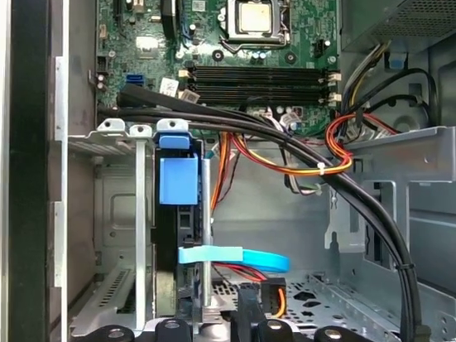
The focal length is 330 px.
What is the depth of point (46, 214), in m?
0.164
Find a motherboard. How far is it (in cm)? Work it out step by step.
Pixel: (232, 39)
Edge pixels: (97, 53), (337, 53)
Apparent span = 337 − 97 = 240 px
Real span ≈ 24.4 cm
Distance = focal length × real span / apparent span = 330 × 24.4 / 240 = 33.5 cm
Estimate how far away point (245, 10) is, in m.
0.325
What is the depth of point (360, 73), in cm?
32.2
